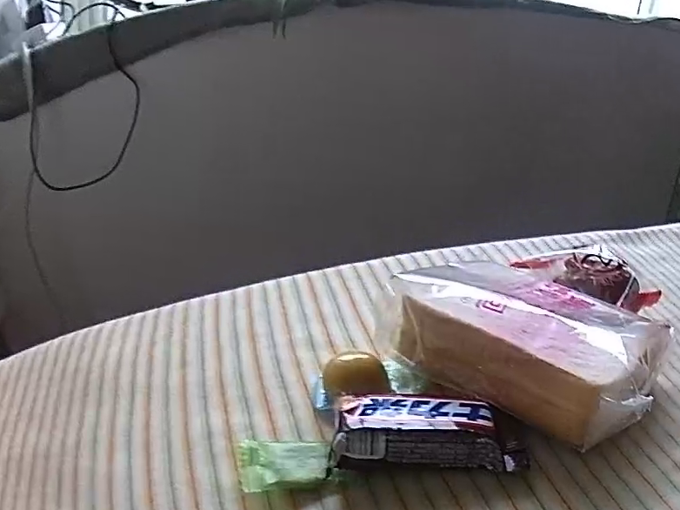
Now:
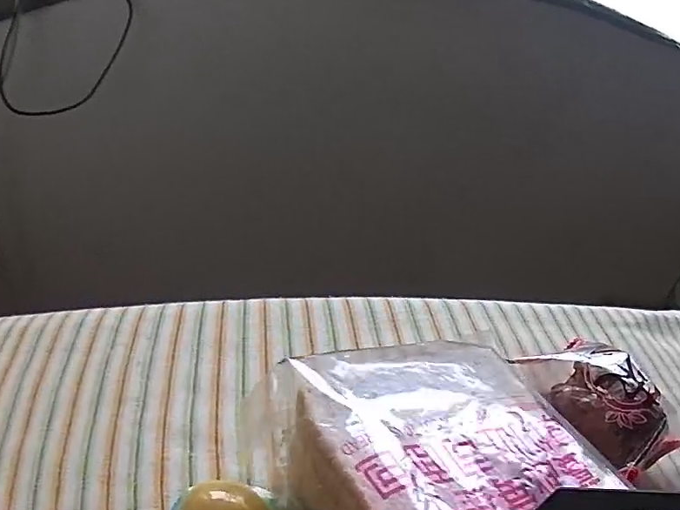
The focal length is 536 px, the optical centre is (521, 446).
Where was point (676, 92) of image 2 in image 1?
[618, 57]
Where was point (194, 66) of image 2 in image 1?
[204, 123]
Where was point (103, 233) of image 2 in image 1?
[152, 278]
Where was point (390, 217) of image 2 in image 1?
[398, 216]
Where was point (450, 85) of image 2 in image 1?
[425, 95]
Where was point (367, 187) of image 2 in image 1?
[374, 195]
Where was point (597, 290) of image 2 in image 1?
hidden
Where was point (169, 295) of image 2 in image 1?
hidden
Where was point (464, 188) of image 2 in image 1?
[457, 179]
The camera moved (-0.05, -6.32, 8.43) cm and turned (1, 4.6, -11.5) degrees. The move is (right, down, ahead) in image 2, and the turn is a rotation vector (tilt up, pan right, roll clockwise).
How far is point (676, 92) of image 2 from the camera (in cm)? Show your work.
In image 1: (618, 57)
Lens distortion: too large to triangulate
Estimated depth ≈ 58.3 cm
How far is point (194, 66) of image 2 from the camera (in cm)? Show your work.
In image 1: (204, 123)
Lens distortion: too large to triangulate
Estimated depth ≈ 34.9 cm
